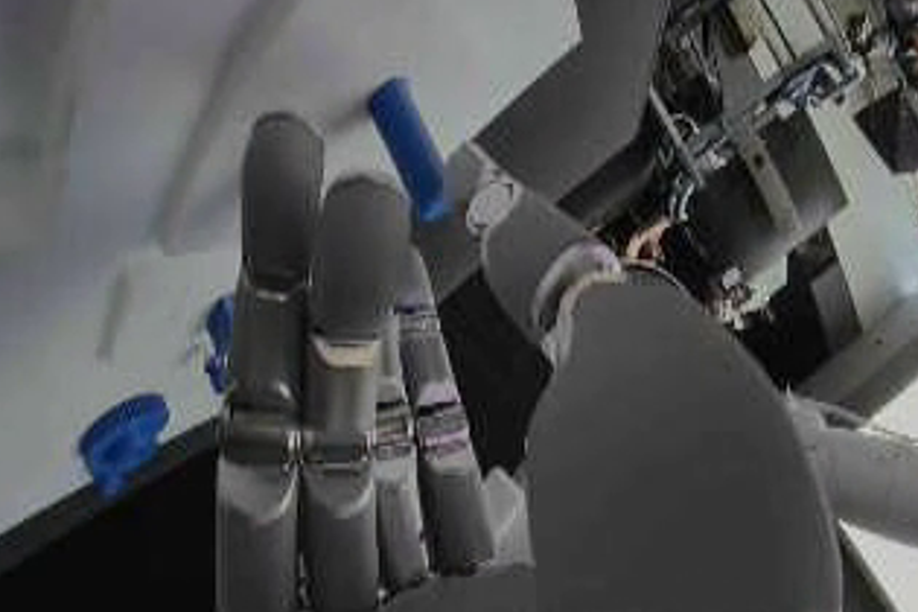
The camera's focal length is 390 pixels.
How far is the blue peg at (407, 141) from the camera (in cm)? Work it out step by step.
Real size ≈ 4.5 cm
Opposite edges: (382, 86), (441, 216)
Apparent size = √((441 − 382)² + (216 − 86)²) = 143 px
Depth = focal length × real size ÷ apparent size = 390 × 4.5 ÷ 143 = 12.3 cm
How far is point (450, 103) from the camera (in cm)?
17.4
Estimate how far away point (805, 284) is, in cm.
262.6
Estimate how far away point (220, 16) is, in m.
0.07
